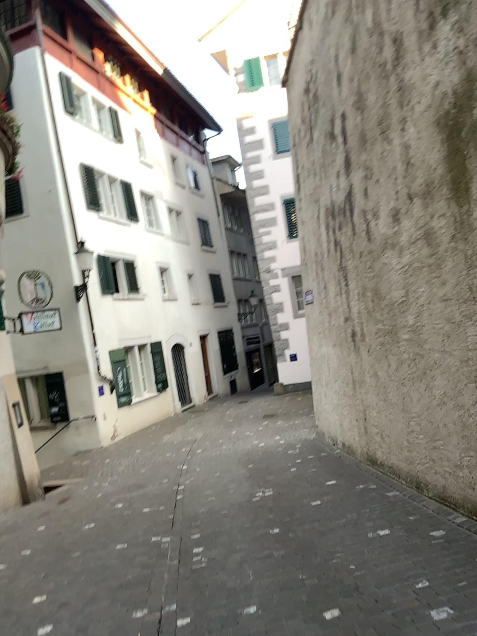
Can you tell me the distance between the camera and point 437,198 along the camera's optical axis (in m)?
3.88

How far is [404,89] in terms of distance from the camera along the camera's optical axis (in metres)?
4.30

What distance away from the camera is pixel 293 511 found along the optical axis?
15.9 ft

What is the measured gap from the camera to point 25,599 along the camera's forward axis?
372cm

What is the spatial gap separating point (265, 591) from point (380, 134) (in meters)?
3.95

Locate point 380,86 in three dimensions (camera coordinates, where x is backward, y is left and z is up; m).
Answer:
(-4.85, -1.31, 2.05)

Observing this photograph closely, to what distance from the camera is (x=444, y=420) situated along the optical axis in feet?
14.1

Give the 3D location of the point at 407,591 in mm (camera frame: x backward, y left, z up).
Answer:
(-2891, -929, -1530)

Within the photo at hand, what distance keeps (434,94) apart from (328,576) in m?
3.34

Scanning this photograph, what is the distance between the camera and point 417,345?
14.5ft

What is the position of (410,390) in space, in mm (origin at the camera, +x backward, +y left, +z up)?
(-4645, -1514, -693)

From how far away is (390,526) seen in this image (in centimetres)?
400

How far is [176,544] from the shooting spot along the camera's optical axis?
4.52m

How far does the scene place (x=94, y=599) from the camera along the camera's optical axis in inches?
141
